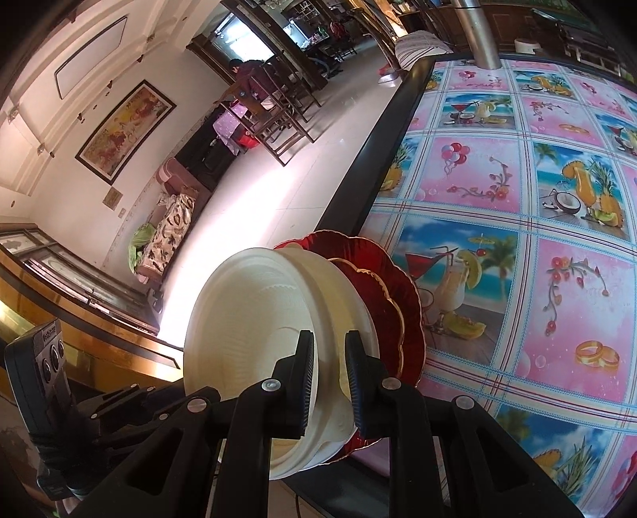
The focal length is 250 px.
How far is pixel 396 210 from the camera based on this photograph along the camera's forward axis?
0.875 ft

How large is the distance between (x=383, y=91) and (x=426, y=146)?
2617 millimetres

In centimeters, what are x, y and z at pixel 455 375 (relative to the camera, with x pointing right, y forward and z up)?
(10.1, 15.9, -7.8)

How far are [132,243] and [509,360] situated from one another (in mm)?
4333

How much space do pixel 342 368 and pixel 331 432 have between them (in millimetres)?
31

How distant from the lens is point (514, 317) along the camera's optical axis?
150 mm

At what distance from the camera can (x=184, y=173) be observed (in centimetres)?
292.9

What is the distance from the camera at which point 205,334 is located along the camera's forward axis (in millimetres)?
179

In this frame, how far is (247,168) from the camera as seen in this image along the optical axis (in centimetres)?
294.6

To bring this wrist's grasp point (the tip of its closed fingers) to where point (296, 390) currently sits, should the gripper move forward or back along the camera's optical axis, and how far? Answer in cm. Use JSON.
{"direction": "back", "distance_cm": 5.3}

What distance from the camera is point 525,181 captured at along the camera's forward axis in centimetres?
18.4

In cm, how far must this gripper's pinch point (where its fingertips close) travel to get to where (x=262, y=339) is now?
7.3

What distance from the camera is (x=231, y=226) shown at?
2327mm

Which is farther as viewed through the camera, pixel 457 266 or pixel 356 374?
pixel 457 266

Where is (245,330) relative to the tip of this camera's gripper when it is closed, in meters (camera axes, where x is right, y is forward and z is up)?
(-0.065, 0.055, -0.008)

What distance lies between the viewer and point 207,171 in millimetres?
3313

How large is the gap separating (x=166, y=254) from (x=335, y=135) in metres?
2.685

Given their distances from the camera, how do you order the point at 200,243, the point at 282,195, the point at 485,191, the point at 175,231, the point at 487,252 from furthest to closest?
the point at 175,231, the point at 200,243, the point at 282,195, the point at 485,191, the point at 487,252

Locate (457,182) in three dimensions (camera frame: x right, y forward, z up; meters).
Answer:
(0.150, 0.236, 0.104)

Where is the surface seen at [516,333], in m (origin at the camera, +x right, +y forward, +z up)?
(0.150, 0.144, -0.046)

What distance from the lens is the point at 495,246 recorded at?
185 mm

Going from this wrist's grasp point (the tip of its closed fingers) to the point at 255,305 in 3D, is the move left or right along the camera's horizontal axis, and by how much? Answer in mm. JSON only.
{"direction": "left", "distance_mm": 54}

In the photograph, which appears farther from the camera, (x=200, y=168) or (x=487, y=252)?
(x=200, y=168)

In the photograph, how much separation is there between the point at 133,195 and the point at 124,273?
1335mm

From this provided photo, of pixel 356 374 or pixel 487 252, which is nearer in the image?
pixel 356 374

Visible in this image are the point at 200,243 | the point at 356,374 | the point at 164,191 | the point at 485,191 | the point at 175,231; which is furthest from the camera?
the point at 164,191

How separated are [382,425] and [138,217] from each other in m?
4.608
